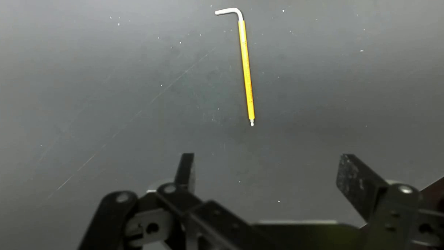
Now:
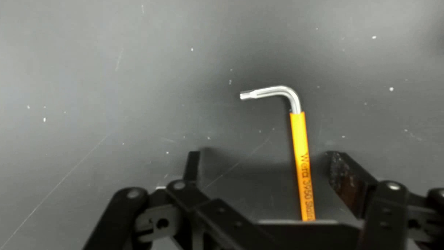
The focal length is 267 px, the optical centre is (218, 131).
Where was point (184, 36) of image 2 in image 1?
out of view
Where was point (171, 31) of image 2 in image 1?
out of view
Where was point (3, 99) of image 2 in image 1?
[97, 13]
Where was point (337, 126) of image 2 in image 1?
[260, 29]
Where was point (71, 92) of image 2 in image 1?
[133, 10]
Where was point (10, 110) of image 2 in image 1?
[101, 19]
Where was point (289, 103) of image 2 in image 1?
[237, 16]
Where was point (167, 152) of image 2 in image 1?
[180, 42]
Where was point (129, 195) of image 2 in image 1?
on the gripper
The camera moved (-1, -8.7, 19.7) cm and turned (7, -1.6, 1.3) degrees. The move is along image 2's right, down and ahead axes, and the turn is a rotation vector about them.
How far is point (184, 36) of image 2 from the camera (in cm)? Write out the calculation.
Match in image 1: out of view, so can't triangulate
Estimated depth ~ 15.7 cm
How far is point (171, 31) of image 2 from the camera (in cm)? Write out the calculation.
Match in image 1: out of view, so can't triangulate
Estimated depth ~ 15.7 cm
